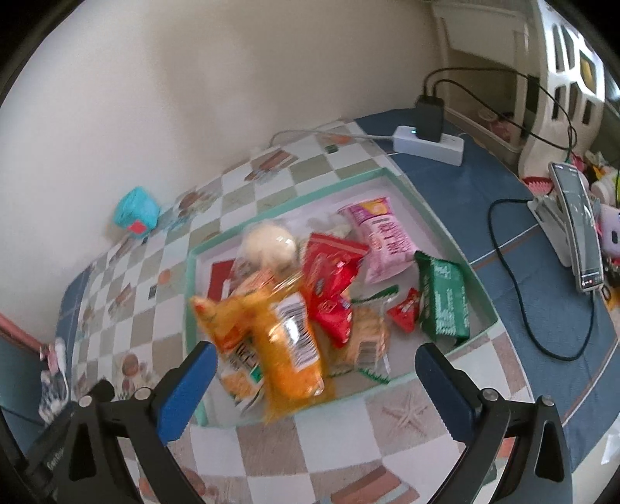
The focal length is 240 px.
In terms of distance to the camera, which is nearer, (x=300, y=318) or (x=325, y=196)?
(x=300, y=318)

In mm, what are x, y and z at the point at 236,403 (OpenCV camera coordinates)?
(-71, 119, 186)

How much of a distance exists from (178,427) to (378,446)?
16.9 centimetres

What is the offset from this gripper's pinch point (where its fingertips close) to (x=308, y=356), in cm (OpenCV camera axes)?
(-0.5, 2.1, 3.0)

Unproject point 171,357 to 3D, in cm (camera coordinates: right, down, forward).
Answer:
(-18.7, 11.0, 25.8)

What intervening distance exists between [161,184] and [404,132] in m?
0.500

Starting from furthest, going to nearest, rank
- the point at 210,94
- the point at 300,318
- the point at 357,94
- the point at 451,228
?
the point at 357,94 > the point at 210,94 > the point at 451,228 > the point at 300,318

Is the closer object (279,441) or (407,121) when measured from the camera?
(279,441)

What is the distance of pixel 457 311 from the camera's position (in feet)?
0.561

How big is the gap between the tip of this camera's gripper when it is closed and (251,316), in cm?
5.6

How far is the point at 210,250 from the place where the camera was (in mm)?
309

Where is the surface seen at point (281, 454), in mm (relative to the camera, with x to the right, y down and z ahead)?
(-31, 169, 174)

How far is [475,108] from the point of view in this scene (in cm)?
38.3

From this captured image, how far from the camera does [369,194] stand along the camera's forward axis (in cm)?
29.7

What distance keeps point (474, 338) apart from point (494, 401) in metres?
0.121

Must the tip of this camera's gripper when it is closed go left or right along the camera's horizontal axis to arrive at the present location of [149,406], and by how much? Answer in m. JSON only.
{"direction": "left", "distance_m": 0.056}

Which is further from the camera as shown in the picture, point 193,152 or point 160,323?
point 193,152

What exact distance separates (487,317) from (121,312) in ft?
1.783

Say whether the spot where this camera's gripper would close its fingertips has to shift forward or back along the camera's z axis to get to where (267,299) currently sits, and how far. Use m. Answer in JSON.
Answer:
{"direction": "forward", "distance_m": 0.041}

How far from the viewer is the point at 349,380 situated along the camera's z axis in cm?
19.3

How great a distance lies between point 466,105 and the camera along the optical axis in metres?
0.377

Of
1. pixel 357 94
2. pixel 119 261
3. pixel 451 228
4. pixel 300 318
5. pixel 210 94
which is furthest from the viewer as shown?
pixel 119 261

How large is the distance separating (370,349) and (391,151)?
322mm

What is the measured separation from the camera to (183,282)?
318mm

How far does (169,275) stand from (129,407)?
33.3 cm

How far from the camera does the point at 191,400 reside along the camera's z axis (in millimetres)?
75

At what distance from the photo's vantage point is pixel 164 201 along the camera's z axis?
46.1cm
